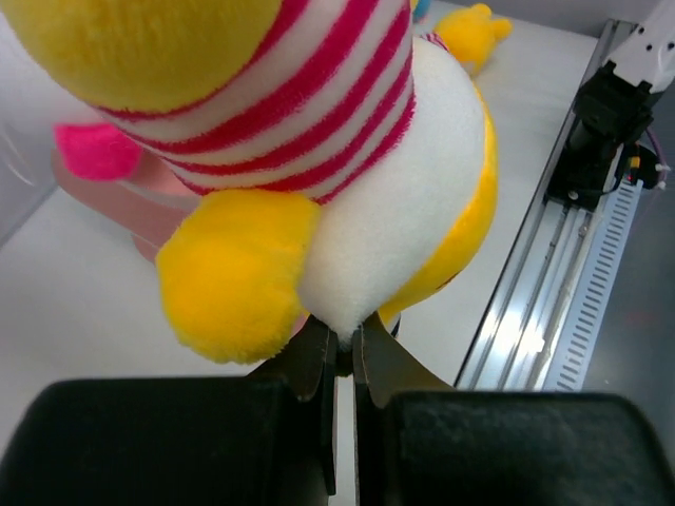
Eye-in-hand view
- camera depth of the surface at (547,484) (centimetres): 2.9
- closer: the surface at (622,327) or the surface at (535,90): surface at (622,327)
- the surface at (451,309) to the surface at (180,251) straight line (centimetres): 48.6
